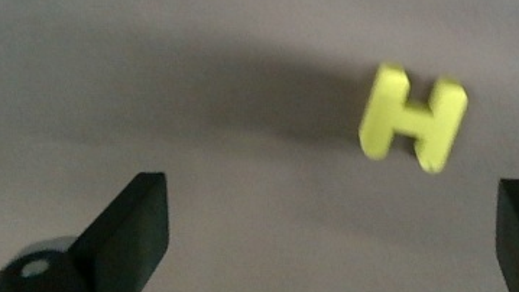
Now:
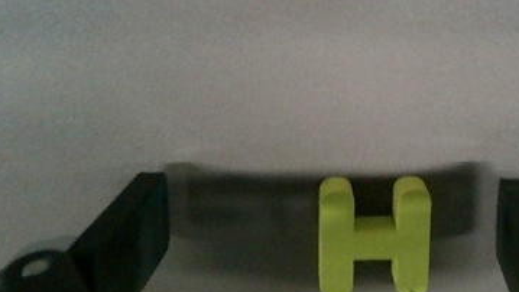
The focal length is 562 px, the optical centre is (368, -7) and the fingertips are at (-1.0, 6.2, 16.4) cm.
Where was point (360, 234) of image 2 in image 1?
[405, 111]
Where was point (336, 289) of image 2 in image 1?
[374, 149]
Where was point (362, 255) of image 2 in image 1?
[401, 128]
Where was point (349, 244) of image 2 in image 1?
[394, 116]
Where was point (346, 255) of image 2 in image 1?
[389, 124]
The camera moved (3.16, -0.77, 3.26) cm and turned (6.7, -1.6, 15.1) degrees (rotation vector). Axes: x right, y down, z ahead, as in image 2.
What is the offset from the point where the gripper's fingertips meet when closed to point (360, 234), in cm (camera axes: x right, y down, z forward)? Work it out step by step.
Same point in image 1: (405, 111)
Lens distortion: small
Corrected for the turn = (405, 111) rotated by (-6.7, 1.6, -15.1) degrees = (461, 165)
Shift in x = 461 - 360 = 101 px
Pixels from centre = 461 - 368 = 93 px
Depth = (focal length × move right - pixels from centre × move ahead) / shift = (562 × 3.16 - 93 × 3.26) / 101 = (1775.92 - 303.18) / 101 = 1472.74 / 101 = 14.6 cm
Right of the camera = (x - centre x) × depth / focal length = (360 - 368) × 14.6 / 562 = -0.2 cm
Down from the camera = (y - centre y) × depth / focal length = (234 - (-7)) × 14.6 / 562 = 6.3 cm
Offset = (right, down, depth) - fingertips = (-0.2, 6.3, 14.6) - (-1.0, 6.2, 16.4) = (0.8, 0.1, -1.8) cm
Between the fingers? yes
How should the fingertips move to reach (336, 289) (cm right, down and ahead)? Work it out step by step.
Same point in image 1: (374, 149)
Lens distortion: small
Corrected for the turn = (374, 149) rotated by (-6.7, 1.6, -15.1) degrees = (441, 213)
Shift in x = 441 - 336 = 105 px
Pixels from centre = 441 - 368 = 73 px
Depth = (focal length × move right - pixels from centre × move ahead) / shift = (562 × 3.16 - 73 × 3.26) / 105 = (1775.92 - 237.98) / 105 = 1537.94 / 105 = 14.6 cm
Right of the camera = (x - centre x) × depth / focal length = (336 - 368) × 14.6 / 562 = -0.8 cm
Down from the camera = (y - centre y) × depth / focal length = (289 - (-7)) × 14.6 / 562 = 7.7 cm
Offset = (right, down, depth) - fingertips = (-0.8, 7.7, 14.6) - (-1.0, 6.2, 16.4) = (0.2, 1.5, -1.8) cm
Between the fingers? maybe
